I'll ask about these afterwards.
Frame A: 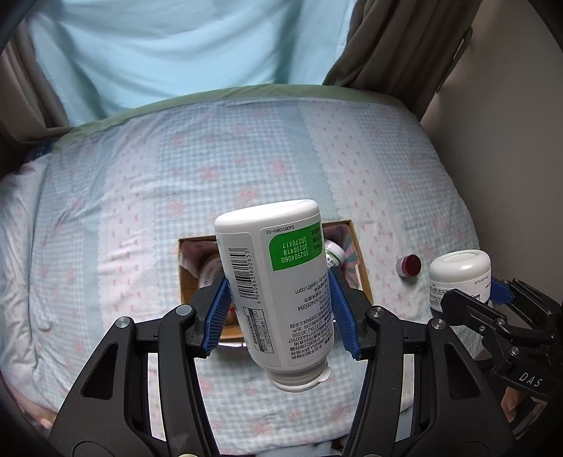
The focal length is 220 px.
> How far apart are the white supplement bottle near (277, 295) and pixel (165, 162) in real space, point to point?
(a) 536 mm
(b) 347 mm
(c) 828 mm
a
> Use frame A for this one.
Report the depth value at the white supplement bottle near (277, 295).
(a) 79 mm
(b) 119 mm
a
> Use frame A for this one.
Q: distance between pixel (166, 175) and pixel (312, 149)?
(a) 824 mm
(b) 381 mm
b
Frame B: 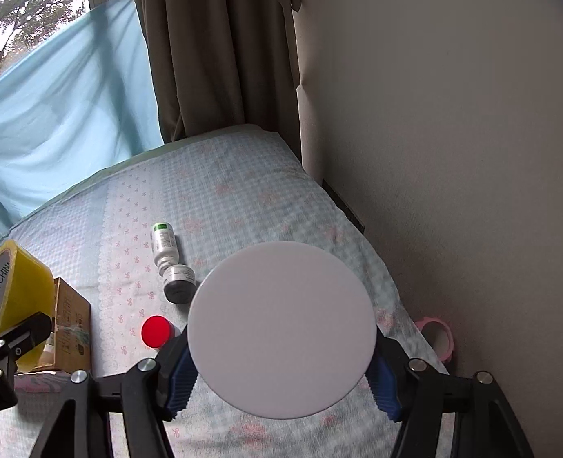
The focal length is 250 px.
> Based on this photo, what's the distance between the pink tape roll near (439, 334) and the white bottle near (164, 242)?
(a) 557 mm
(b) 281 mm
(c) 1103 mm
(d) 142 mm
a
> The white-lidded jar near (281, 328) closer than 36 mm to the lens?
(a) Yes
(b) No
b
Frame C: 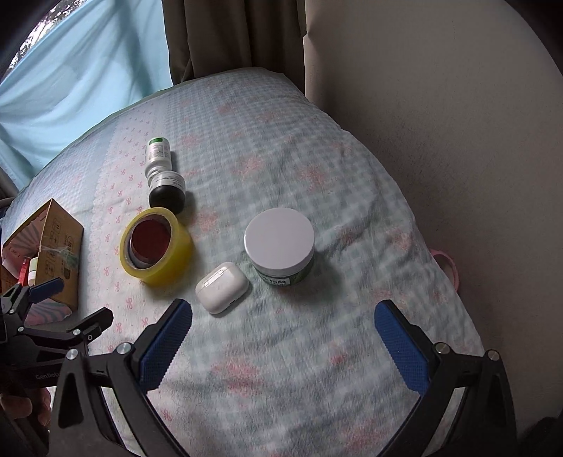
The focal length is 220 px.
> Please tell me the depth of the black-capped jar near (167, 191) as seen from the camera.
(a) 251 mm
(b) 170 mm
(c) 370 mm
a
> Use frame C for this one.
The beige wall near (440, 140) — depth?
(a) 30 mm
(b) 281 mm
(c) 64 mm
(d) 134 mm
b
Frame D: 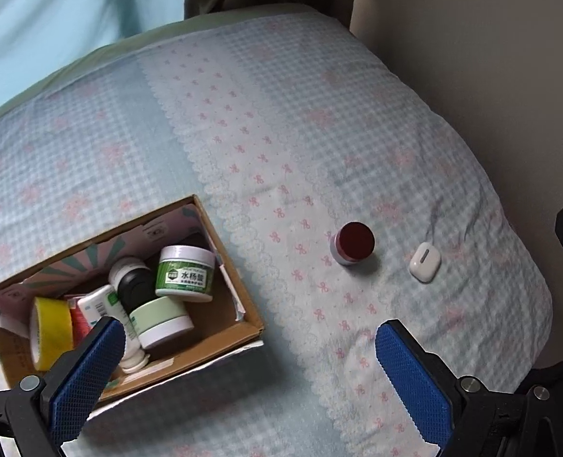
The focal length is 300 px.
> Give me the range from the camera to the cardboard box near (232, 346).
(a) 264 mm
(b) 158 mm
a
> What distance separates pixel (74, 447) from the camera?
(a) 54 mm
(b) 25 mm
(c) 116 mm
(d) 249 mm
d
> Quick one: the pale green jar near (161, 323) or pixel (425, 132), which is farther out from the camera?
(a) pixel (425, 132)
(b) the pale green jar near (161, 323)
a
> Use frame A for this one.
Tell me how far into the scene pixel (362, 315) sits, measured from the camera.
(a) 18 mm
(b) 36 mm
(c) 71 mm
c
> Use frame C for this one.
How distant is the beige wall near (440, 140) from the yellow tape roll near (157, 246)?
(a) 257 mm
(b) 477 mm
b
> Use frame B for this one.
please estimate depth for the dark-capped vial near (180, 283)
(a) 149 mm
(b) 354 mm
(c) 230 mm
b
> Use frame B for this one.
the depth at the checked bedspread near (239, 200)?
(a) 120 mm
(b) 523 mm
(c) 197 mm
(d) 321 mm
b
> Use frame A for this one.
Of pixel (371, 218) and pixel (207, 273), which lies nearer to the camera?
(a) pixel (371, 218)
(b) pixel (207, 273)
b
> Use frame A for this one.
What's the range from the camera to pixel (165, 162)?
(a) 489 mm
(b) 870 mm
a
